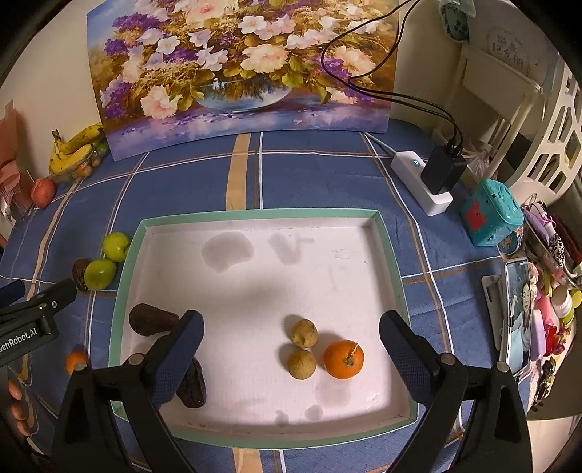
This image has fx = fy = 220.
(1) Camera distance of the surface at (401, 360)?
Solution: 3.1 inches
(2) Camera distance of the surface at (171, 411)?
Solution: 6.0 inches
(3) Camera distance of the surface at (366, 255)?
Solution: 9.5 inches
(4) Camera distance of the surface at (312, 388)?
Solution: 6.8 inches
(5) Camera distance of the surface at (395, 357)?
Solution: 3.3 inches
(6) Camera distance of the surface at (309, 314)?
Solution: 8.2 inches
